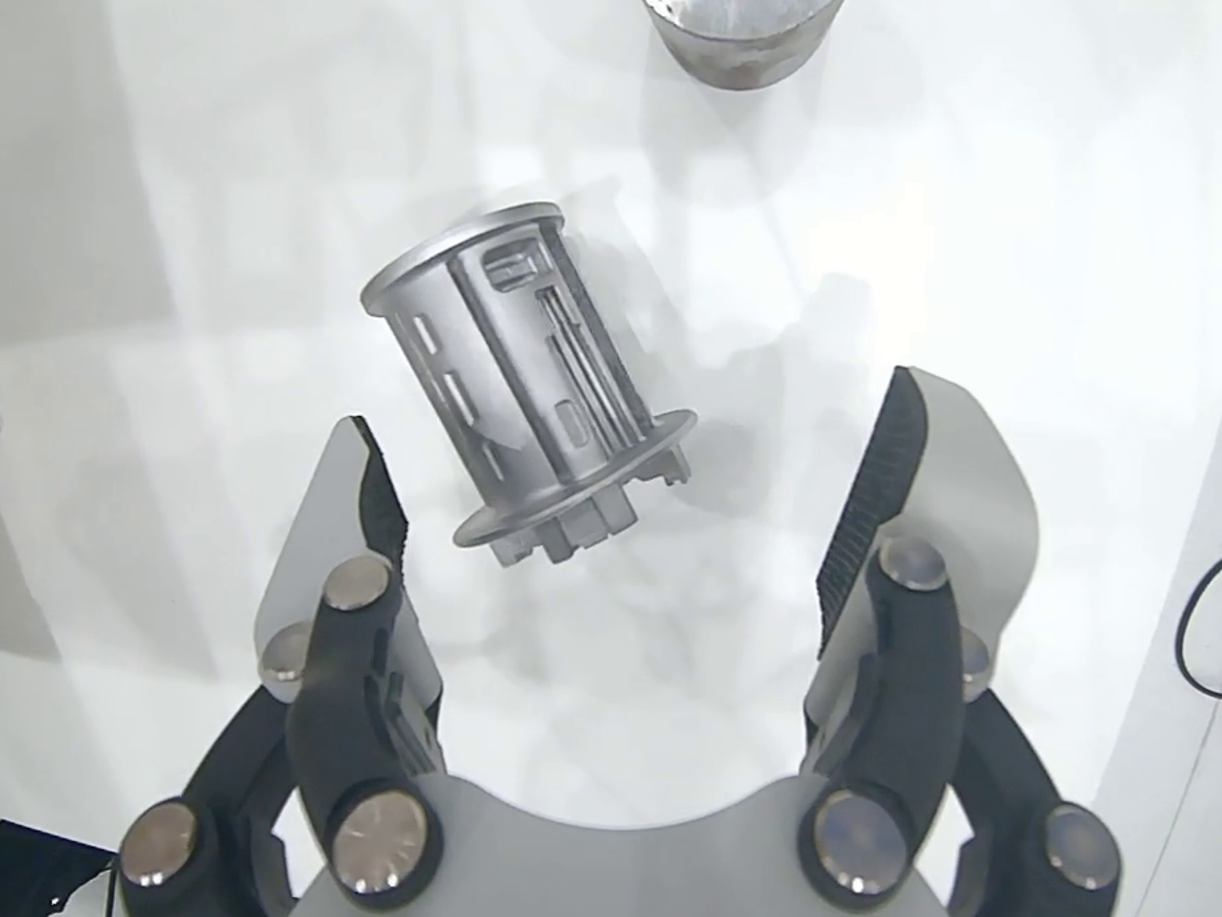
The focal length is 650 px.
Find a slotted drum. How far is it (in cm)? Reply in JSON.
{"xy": [532, 364], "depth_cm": 12.3}
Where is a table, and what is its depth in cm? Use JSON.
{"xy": [215, 4], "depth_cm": 14.8}
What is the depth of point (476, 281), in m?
0.120
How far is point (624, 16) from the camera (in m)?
0.136
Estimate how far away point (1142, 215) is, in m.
0.134
